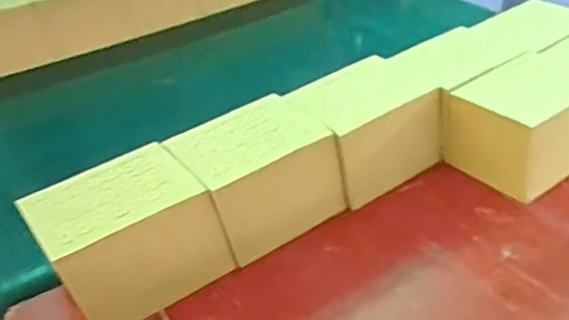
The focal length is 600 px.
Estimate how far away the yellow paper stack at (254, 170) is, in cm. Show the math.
Edge pixels: (213, 201), (331, 132)
Physical span ≈ 16.1 cm
Span in pixels = √((331 - 213)² + (201 - 132)²) = 137 px
Distance from the camera = focal length · physical span / span in pixels = 600 · 16.1 / 137 = 70.5 cm
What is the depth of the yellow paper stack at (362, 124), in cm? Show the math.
Edge pixels: (338, 150), (439, 89)
Physical span ≈ 15.3 cm
Span in pixels = √((439 - 338)² + (150 - 89)²) = 118 px
Distance from the camera = focal length · physical span / span in pixels = 600 · 15.3 / 118 = 77.8 cm
